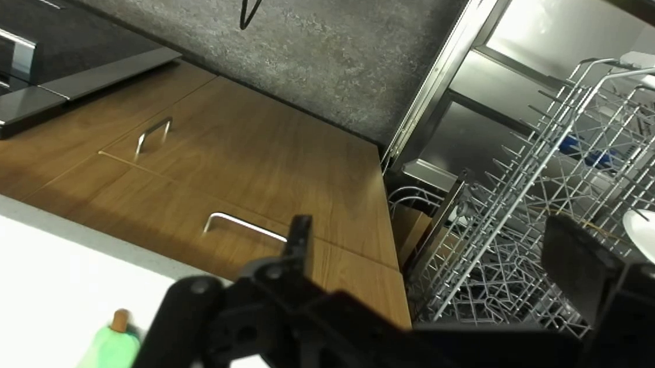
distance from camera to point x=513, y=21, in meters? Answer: 0.943 meters
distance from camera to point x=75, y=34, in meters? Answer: 0.936 meters
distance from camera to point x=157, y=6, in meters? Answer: 1.208 meters
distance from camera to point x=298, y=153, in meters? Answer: 0.901 meters
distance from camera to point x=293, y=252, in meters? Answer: 0.130 meters
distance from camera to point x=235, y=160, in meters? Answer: 0.752 meters
